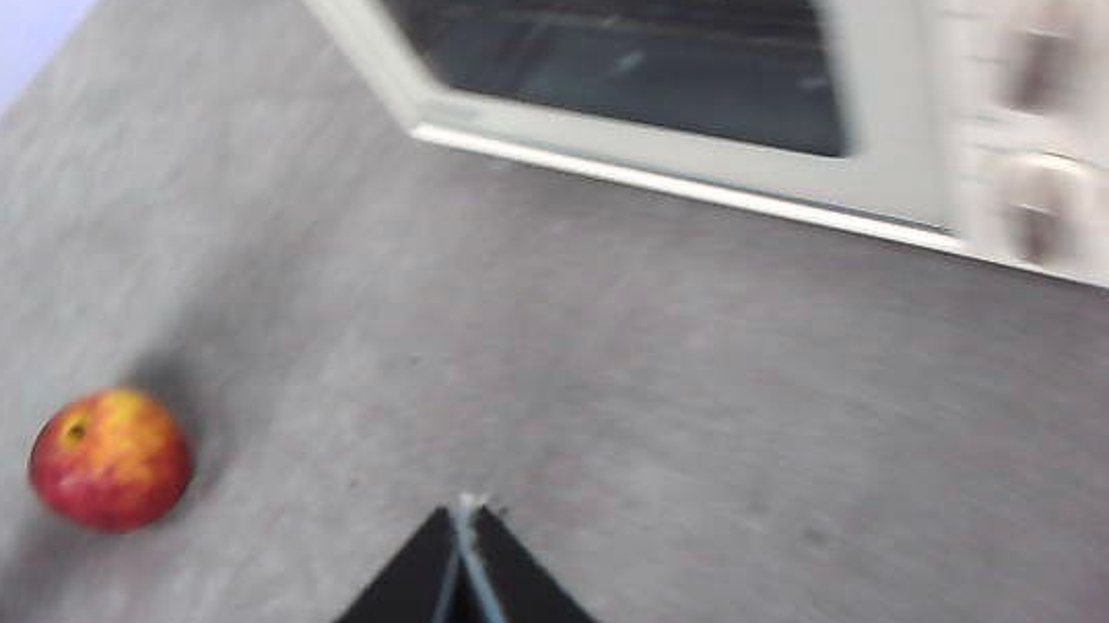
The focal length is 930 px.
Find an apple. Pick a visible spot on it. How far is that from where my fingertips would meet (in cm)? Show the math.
Where the fingertips would meet: at (464, 529), depth ≈ 13.4 cm
Apple: at (110, 456), depth ≈ 47.1 cm
Forward = object depth − fingertip depth = 47.1 − 13.4 = 33.7 cm
Right of the fingertips ≈ -18.0 cm
Down from the fingertips ≈ 2.8 cm
Total distance = √(forward² + right² + down²) = √(33.7² + (-18.0)² + 2.8²) = 38.3 cm
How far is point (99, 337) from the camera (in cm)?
61.6
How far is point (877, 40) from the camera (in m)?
0.291
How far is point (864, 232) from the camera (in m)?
0.384
